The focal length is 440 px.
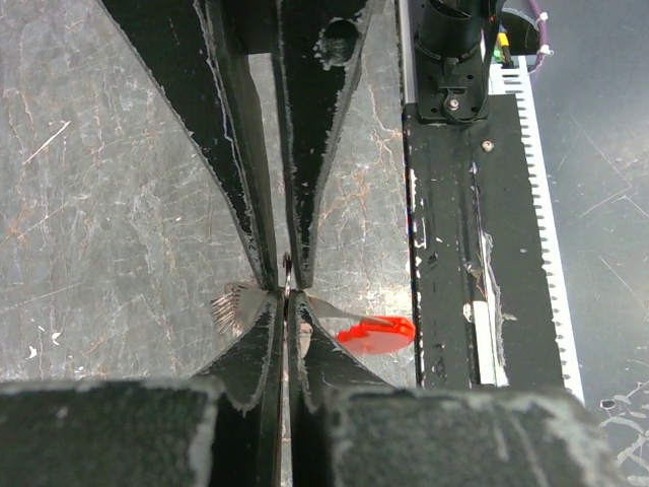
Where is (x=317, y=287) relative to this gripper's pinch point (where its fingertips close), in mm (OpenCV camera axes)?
(6, 21, 254)

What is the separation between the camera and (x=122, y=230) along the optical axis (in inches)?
16.75

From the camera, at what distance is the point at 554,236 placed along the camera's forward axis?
16.24 inches

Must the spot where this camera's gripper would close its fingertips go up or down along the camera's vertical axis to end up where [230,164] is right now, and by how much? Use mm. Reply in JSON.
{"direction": "up", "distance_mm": 39}

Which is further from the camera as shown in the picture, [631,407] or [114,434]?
[631,407]

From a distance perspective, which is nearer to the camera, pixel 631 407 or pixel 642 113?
pixel 631 407

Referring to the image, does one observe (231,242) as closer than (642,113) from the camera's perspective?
Yes

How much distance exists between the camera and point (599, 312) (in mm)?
388

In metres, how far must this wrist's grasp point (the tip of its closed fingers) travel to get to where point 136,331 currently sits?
0.30

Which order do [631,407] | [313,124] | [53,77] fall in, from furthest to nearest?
[53,77] → [631,407] → [313,124]

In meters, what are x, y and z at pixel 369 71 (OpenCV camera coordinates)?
(0.048, -0.187, 0.482)

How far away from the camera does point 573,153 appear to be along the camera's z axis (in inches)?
17.33

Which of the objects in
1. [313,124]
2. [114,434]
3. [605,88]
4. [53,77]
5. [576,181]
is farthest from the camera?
[53,77]

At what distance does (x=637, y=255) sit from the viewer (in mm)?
405

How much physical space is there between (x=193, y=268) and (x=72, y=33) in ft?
1.16

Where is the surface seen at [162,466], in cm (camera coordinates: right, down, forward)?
(-1.1, 1.5, 2.9)

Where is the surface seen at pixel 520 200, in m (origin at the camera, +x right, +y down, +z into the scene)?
(0.183, -0.040, 0.424)

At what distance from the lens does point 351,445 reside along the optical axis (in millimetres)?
32

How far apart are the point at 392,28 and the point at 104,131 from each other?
0.34m

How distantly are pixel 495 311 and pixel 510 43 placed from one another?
0.30 meters

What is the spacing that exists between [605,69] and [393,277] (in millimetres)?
317

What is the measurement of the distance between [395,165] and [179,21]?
0.37 meters

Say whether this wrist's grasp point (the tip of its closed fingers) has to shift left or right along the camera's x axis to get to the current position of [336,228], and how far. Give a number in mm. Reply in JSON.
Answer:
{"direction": "right", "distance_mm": 24}

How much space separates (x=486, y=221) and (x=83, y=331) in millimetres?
389

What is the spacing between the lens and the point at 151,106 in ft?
1.56

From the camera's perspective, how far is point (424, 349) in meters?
0.38

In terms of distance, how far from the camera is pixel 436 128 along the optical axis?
1.493 feet
